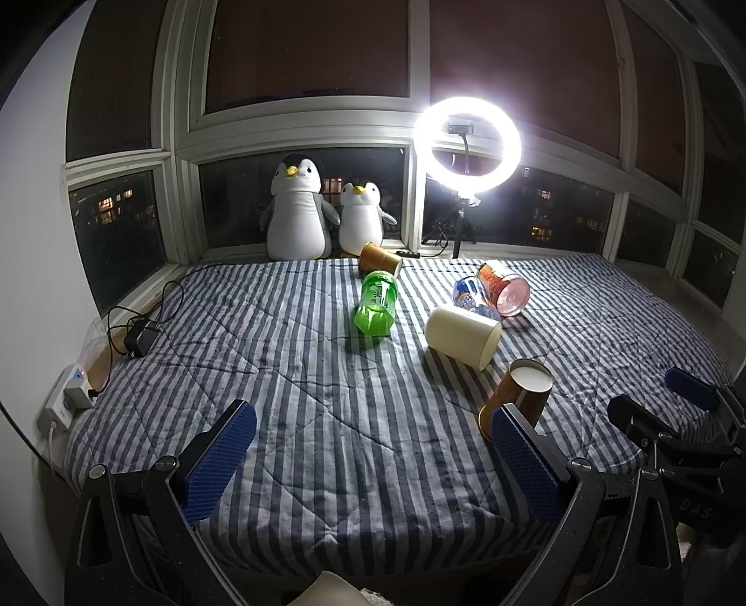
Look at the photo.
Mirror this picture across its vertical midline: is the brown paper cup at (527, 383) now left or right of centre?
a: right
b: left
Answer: b: left
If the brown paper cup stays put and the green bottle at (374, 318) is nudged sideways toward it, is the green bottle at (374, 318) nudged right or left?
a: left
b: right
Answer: b: right
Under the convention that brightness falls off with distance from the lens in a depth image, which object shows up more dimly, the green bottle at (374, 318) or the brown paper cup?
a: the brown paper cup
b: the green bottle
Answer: b: the green bottle
